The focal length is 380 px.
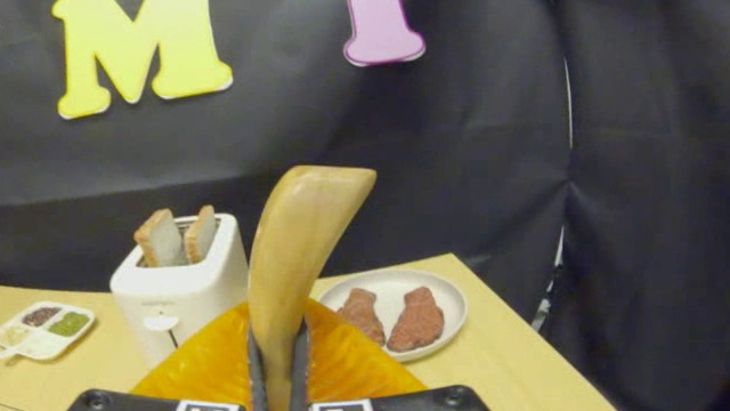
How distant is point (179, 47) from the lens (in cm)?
54.8

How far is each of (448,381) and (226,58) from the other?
0.668m

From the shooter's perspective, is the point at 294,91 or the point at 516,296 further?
the point at 516,296

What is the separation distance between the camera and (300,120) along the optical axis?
631 millimetres

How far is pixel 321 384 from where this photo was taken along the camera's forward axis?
0.091 meters

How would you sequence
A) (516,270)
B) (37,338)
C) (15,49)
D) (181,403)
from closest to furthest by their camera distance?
(181,403)
(37,338)
(15,49)
(516,270)

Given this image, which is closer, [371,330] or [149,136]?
[371,330]

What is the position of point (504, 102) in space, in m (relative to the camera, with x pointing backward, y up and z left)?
(-0.729, 0.236, -0.315)

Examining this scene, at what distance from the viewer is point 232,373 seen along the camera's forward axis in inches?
3.60

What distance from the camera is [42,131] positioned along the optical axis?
19.84 inches

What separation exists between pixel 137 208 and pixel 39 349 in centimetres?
36.3

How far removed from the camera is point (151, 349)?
32.8cm

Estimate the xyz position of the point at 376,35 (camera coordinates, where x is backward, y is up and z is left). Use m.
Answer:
(-0.621, 0.354, -0.038)

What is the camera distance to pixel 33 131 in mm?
496

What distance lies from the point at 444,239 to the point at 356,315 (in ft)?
1.236

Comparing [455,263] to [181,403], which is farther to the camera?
[455,263]

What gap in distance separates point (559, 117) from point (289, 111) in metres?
0.633

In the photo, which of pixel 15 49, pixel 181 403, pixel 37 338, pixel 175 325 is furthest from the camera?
pixel 15 49

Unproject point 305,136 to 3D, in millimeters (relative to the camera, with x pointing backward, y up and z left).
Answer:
(-643, 141, 106)

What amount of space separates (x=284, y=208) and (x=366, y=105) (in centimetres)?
59.7

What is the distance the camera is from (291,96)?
2.020 feet

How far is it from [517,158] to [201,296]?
0.716 m

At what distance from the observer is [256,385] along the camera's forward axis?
8.8 cm
